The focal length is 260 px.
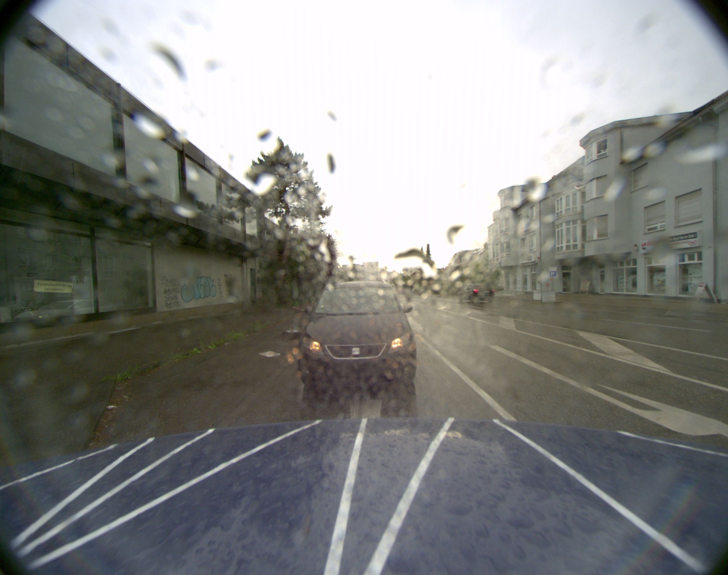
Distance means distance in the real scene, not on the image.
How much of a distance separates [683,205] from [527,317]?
12.0 meters

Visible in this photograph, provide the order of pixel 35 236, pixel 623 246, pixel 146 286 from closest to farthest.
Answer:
1. pixel 35 236
2. pixel 146 286
3. pixel 623 246

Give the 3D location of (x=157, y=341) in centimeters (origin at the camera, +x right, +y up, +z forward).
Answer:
(-610, -149, 751)

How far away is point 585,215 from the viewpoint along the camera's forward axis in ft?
66.0

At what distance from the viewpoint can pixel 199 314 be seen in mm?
12627

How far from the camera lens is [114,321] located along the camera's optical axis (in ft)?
27.4

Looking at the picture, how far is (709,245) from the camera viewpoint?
12972 mm

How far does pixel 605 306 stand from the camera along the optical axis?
14652mm

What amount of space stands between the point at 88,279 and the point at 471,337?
11836mm

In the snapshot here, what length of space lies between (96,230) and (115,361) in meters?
4.84

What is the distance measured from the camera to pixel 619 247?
17.7 m

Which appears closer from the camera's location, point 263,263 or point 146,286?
point 146,286

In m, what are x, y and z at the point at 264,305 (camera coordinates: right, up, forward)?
(-6.54, -1.00, 16.52)

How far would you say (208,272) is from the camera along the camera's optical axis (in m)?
13.4

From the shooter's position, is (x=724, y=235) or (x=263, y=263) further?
(x=263, y=263)

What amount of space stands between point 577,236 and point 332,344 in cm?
2525

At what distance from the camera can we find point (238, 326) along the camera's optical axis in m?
10.5

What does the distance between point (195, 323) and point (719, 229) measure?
25.2 m

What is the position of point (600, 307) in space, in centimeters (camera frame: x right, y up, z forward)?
(1314, -97, 1429)

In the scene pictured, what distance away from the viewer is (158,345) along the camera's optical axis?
23.2ft

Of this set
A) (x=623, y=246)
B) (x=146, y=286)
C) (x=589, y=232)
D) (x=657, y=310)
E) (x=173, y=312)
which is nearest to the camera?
(x=146, y=286)

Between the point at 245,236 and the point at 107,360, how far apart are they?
10.3 m

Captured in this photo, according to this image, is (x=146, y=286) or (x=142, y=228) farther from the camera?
(x=146, y=286)
